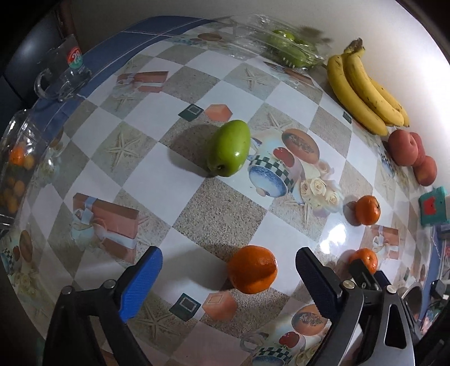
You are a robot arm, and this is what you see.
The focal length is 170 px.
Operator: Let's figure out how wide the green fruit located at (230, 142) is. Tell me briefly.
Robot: Around 3.5 centimeters, I'd say.
